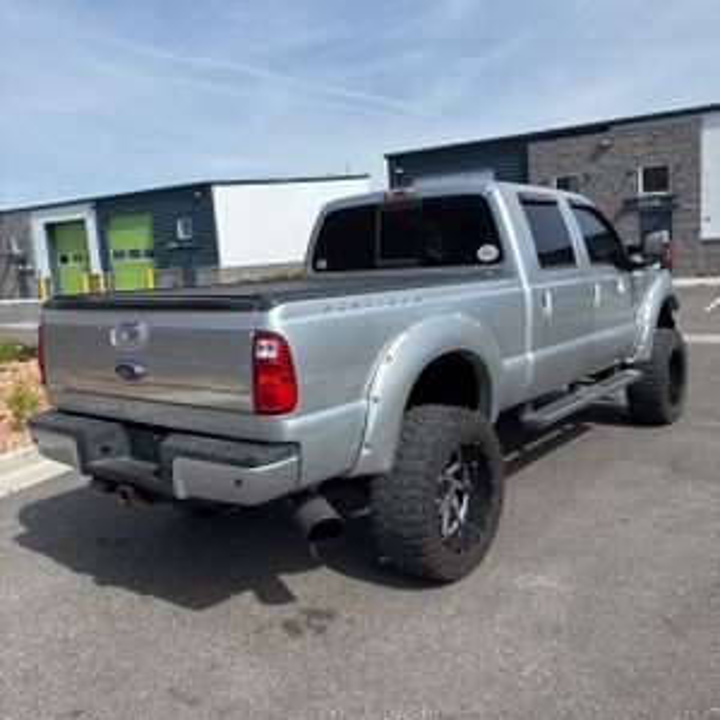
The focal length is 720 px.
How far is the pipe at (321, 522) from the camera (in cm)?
329.2
